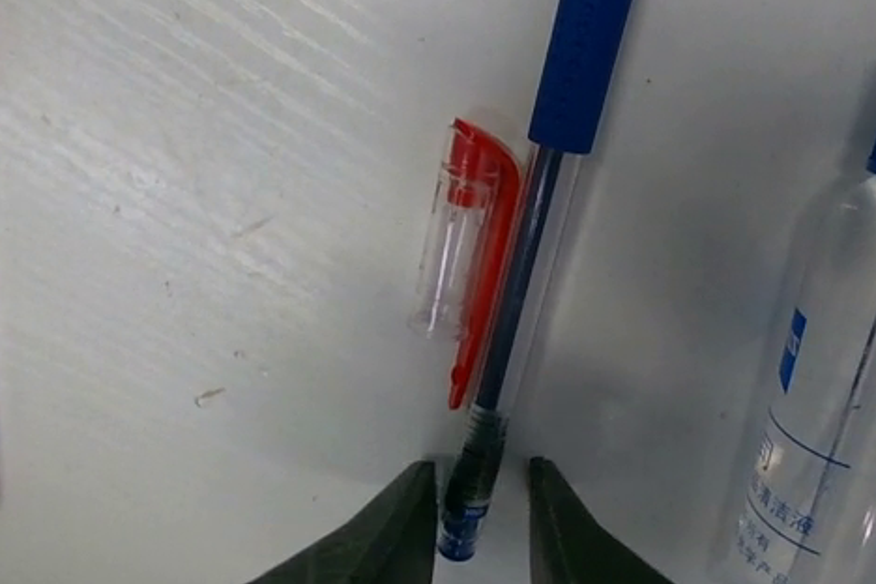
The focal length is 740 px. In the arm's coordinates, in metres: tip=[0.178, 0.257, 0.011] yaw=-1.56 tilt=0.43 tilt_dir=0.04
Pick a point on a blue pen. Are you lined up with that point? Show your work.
Blue pen: at (569, 145)
Going straight down, the gripper lands at: (479, 478)
Offset right in the picture ≈ 0.016 m
Offset up in the picture ≈ 0.065 m
Picture right, in the arm's axes = (cos(yaw), sin(yaw)) = (cos(-1.56), sin(-1.56)) = (0.011, -1.000)
Picture up, in the arm's axes = (-sin(yaw), cos(yaw)) = (1.000, 0.011)
Move = offset right × picture right + offset up × picture up = 0.016 × (0.011, -1.000) + 0.065 × (1.000, 0.011) = (0.065, -0.015) m
Target = tip + move = (0.178, 0.257) + (0.065, -0.015) = (0.243, 0.242) m
Length of the move = √(0.065² + (-0.015)²) = 0.067 m
Lined up (within 0.02 m)? 0.067 ≥ 0.02, so no
